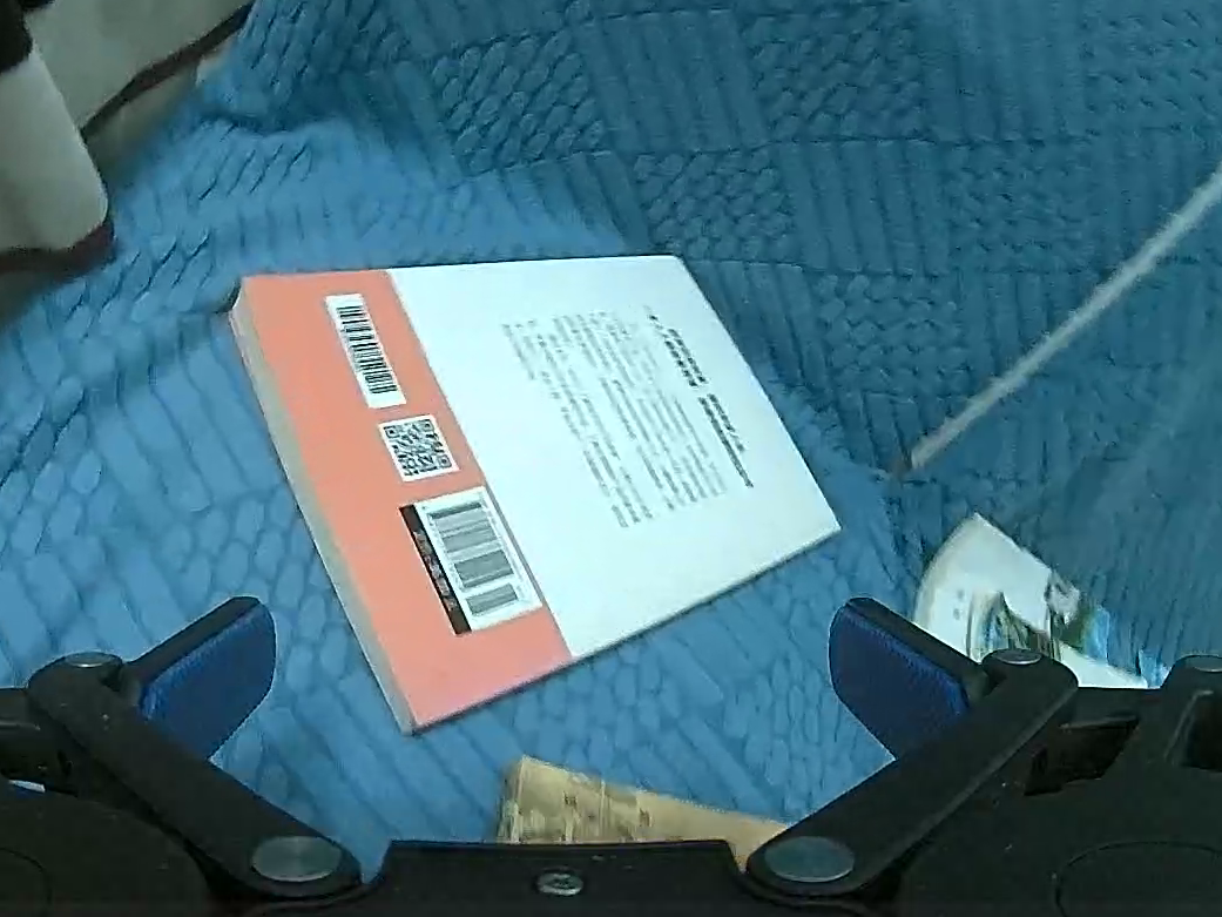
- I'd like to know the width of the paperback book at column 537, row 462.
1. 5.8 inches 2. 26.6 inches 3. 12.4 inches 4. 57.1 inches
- 1. 5.8 inches
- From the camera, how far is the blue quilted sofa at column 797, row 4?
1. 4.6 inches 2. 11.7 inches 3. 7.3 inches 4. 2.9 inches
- 2. 11.7 inches
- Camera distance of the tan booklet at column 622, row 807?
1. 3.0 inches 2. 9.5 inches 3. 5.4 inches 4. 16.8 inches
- 2. 9.5 inches
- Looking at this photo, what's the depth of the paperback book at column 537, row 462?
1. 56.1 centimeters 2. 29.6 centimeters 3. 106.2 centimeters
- 2. 29.6 centimeters
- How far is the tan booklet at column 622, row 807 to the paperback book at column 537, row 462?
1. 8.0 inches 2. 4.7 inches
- 2. 4.7 inches
